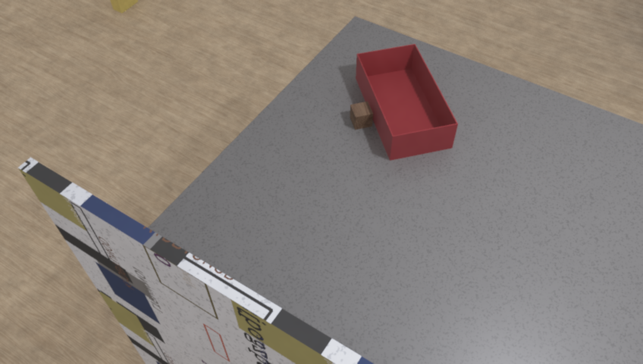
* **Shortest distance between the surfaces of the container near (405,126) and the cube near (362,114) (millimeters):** 6
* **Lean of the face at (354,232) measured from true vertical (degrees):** 90
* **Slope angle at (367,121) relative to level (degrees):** 90
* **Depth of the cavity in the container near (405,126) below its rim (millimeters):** 64
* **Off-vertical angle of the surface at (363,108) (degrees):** 90
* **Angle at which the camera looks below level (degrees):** 52
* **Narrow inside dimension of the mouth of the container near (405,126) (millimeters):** 119
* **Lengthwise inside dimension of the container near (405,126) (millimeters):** 227
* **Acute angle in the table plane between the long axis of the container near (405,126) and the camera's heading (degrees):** 13
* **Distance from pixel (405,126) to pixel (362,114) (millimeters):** 90
